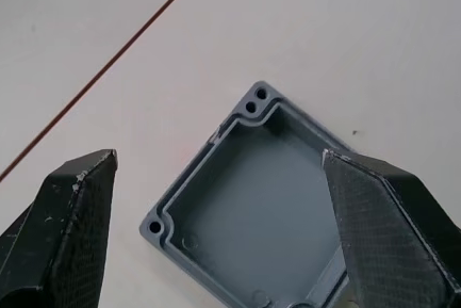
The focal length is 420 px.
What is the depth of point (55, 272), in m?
0.060
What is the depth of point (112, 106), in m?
0.167
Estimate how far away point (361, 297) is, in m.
0.082
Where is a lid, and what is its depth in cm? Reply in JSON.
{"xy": [254, 215], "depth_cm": 15.8}
